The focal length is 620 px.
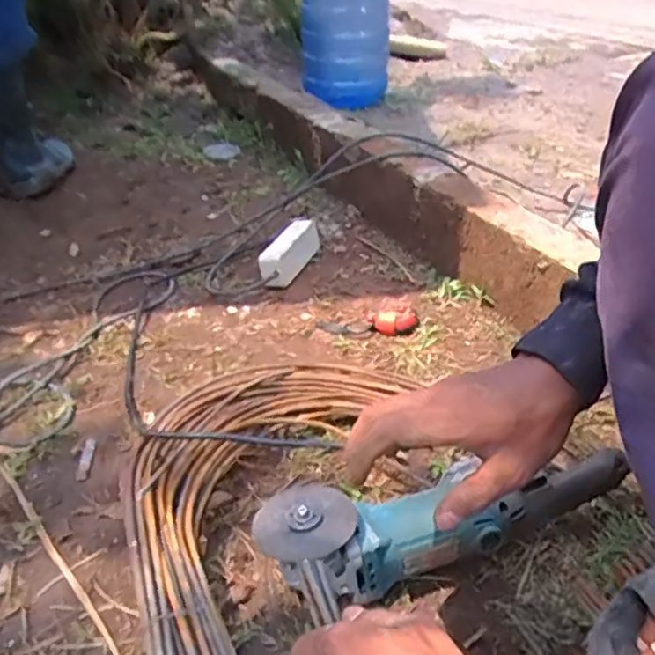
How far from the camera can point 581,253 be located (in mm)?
794

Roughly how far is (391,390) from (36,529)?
1.344 ft

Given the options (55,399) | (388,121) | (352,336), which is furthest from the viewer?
(388,121)

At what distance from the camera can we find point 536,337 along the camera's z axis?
428mm

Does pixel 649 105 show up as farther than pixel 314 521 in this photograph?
No

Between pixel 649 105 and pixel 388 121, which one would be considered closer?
pixel 649 105

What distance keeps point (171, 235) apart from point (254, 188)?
0.924 ft

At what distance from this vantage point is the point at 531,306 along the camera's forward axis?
80.8 cm

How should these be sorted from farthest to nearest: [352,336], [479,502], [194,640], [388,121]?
[388,121] > [352,336] > [194,640] > [479,502]

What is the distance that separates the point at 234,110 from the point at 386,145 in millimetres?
818

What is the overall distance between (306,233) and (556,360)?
2.356 ft

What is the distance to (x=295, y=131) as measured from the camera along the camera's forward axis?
4.887 ft

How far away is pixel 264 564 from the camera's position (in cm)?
56.5

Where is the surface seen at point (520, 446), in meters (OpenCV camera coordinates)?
(0.118, 0.073, 0.381)

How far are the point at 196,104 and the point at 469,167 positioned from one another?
1.052m

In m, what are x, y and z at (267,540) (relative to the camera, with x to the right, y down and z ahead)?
(-0.047, 0.167, 0.489)

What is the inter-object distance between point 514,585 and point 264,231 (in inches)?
30.83

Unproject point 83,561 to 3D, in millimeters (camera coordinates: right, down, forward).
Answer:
(-226, 217, 578)

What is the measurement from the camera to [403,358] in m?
0.811

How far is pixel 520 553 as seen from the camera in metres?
0.553

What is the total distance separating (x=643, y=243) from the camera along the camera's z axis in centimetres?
16.0

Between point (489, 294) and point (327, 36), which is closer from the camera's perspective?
point (489, 294)

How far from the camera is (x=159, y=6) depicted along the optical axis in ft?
6.576
